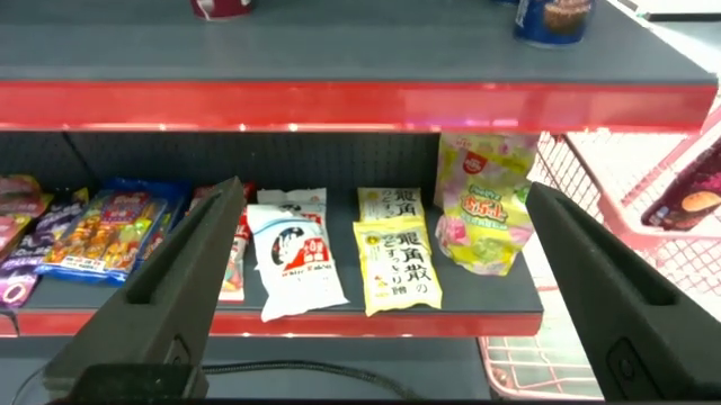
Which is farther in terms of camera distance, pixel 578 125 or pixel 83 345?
pixel 578 125

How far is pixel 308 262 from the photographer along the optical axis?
58.1cm

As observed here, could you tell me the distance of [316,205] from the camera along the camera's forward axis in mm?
712

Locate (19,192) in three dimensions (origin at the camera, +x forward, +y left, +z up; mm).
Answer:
(740, 680, 39)

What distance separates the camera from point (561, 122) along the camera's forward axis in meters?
0.305

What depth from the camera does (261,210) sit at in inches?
24.43

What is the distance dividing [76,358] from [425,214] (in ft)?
2.203

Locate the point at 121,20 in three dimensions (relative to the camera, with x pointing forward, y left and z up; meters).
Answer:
(0.395, 0.256, 0.204)

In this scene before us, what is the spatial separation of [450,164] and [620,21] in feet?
0.908

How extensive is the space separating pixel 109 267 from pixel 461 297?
22.13 inches

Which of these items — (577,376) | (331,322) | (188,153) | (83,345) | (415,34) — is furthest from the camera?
(577,376)

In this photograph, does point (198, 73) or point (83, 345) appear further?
point (198, 73)

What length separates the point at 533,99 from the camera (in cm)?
29.7

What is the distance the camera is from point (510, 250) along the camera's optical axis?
1.928ft

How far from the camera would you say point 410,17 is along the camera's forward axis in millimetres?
398

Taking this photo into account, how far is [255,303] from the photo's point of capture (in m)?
0.581

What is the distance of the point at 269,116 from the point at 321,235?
33.7cm

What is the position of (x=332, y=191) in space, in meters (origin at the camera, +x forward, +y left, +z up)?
(0.747, 0.056, 0.039)

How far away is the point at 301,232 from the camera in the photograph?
1.975 feet

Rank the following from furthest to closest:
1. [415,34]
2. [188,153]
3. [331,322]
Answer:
[188,153], [331,322], [415,34]

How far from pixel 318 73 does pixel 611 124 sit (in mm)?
243

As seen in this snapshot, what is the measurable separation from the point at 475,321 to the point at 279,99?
0.459 m
